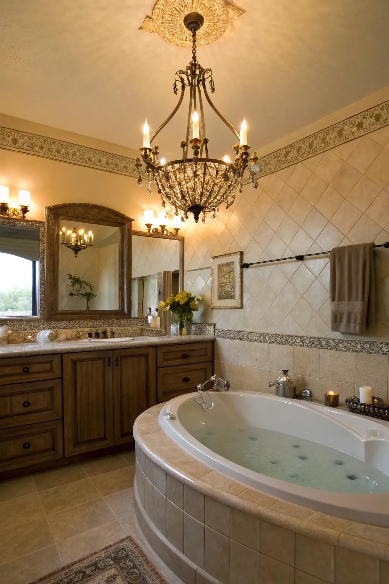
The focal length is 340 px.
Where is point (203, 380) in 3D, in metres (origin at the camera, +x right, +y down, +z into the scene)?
(0.09, 0.86, 3.26)

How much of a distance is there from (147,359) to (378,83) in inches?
102

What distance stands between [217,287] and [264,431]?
1431 millimetres

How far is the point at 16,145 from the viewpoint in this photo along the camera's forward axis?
9.02 ft

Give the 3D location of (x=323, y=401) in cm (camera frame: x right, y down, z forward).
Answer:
(94, 80, 244)

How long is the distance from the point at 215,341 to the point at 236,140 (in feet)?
6.30

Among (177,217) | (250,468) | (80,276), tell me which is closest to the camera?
(250,468)

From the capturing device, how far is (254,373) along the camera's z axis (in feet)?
9.70

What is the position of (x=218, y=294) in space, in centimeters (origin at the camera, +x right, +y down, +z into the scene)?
(24, 3, 335)

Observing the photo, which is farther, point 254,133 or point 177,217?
point 177,217

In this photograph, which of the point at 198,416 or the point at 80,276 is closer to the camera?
the point at 198,416

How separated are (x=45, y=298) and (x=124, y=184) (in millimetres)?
1353

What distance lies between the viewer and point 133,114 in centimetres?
261

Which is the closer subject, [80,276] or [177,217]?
[80,276]

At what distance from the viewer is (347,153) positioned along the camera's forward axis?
2.39m

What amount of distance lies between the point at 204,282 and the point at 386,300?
1792 millimetres

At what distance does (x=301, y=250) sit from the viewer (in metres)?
2.63

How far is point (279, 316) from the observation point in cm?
278

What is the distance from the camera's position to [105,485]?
224cm

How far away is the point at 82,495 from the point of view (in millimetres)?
2117

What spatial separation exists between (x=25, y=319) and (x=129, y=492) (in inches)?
61.9

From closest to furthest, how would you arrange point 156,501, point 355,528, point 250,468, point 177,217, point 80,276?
point 355,528
point 156,501
point 250,468
point 80,276
point 177,217

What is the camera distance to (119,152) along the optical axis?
10.7 feet
